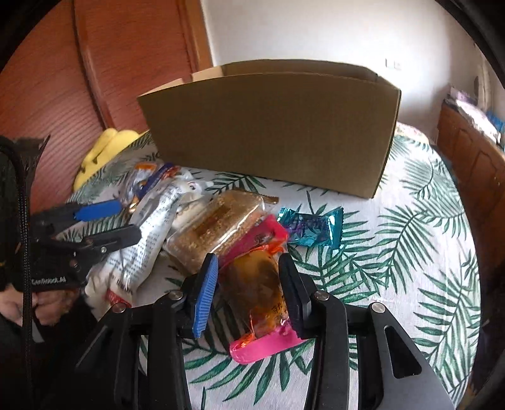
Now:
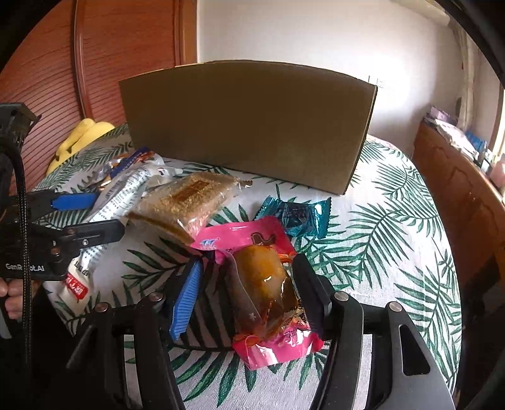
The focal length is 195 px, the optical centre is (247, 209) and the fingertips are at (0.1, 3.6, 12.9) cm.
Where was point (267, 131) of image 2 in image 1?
[292, 141]
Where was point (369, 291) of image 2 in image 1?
[394, 297]
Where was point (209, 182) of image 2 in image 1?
[231, 206]
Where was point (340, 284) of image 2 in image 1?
[367, 291]
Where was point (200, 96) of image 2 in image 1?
[222, 110]
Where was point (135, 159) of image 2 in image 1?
[162, 175]
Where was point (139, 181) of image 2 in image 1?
[171, 199]
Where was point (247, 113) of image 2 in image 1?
[271, 125]
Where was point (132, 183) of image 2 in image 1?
[164, 201]
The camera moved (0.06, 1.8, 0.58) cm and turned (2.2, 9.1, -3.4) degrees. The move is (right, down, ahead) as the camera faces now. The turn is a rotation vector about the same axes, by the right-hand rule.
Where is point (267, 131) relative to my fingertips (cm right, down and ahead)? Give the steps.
Same point in image 1: (292, 141)
Lens distortion: small
Corrected for the turn = (292, 141) rotated by (-2.2, -9.1, 3.4) degrees = (264, 153)
Shift in y = 153 - 131 = 22 px
Pixels from centre = 153 - 209 = -56 px
Depth = (focal length * move down - pixels from centre * move ahead) / shift = (195 * 1.8 - (-56) * 0.58) / 22 = (351 - (-32.48)) / 22 = 383.48 / 22 = 17.4 cm
Right of the camera: about 1.9 cm
Down from the camera: about -7.5 cm
Offset = (right, down, depth) - fingertips = (1.9, -7.5, 17.4) - (0.1, 3.6, 12.9) = (1.8, -11.1, 4.5) cm
Would closing now pinch that exact spot? no
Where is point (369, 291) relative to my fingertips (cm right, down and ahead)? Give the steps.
Same point in image 1: (394, 297)
Lens distortion: too large to triangulate
Depth: about 11.5 cm
Right of the camera: about 9.1 cm
Down from the camera: about 6.2 cm
Offset = (right, down, depth) - fingertips = (9.1, 6.2, 11.5) - (0.1, 3.6, 12.9) = (9.0, 2.6, -1.4) cm
Would closing now pinch that exact spot? no
